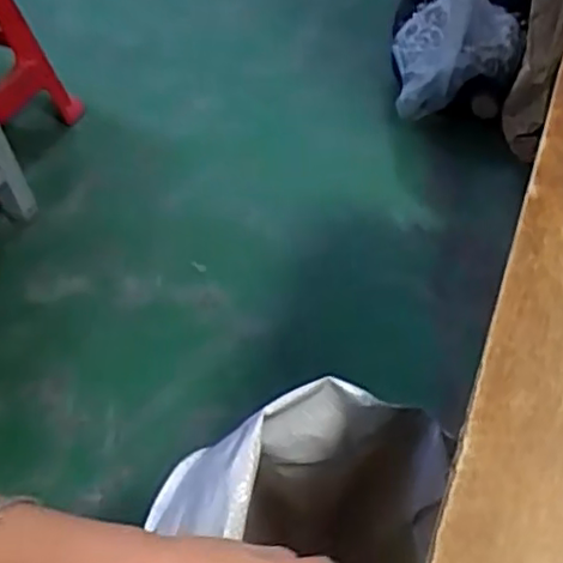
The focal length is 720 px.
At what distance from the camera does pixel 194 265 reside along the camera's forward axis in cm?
141.3

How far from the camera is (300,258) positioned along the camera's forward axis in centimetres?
139.7

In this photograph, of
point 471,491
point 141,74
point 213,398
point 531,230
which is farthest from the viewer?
point 141,74

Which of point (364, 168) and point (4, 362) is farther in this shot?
point (364, 168)

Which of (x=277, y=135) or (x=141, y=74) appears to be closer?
(x=277, y=135)

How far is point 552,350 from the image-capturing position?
40.6 centimetres

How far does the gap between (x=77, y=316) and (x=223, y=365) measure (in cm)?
30.3

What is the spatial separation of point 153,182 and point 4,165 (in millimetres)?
267

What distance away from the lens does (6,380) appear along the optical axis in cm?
130.3

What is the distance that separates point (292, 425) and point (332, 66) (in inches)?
50.67

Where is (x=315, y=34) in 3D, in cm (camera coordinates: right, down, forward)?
(9.6, -67.9, 196.6)

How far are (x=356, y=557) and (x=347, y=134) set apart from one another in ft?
3.475

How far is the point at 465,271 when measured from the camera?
1.272 m

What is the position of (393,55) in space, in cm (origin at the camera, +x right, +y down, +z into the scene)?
(24.4, -49.3, 153.7)

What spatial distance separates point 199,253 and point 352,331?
355 millimetres

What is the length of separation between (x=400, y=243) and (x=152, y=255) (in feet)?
1.550

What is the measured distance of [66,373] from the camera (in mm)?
1310

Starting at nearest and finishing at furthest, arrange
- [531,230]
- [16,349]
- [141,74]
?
1. [531,230]
2. [16,349]
3. [141,74]

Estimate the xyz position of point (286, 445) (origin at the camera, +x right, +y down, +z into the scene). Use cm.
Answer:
(0.7, 13.0, 59.8)

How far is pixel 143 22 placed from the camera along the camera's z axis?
188.8 centimetres

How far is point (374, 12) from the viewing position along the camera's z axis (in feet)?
6.158

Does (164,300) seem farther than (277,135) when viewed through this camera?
No

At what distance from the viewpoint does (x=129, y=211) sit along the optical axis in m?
1.515
